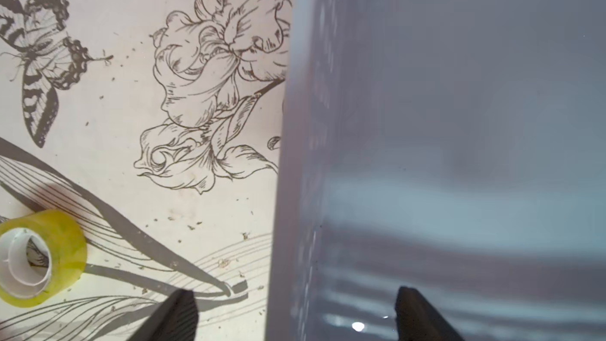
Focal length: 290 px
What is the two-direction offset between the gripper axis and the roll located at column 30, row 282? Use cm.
14.7 cm left; 4.9 cm down
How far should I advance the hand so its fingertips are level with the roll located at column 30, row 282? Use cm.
4.8 cm
